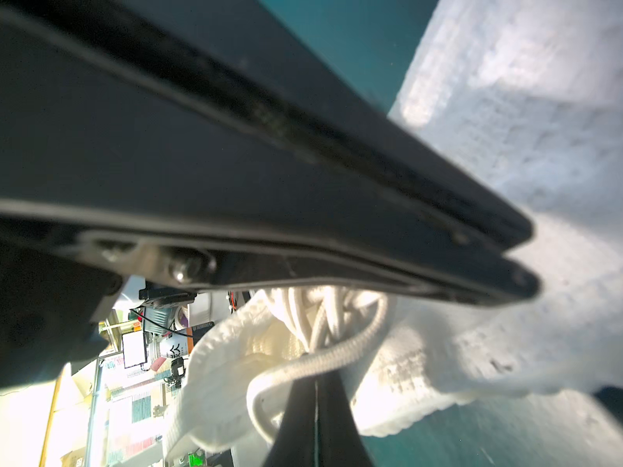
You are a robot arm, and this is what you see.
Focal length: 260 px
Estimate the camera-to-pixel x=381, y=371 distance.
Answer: 102 mm
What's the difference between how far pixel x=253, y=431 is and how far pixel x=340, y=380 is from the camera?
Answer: 27 mm
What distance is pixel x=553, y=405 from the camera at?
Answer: 86 mm
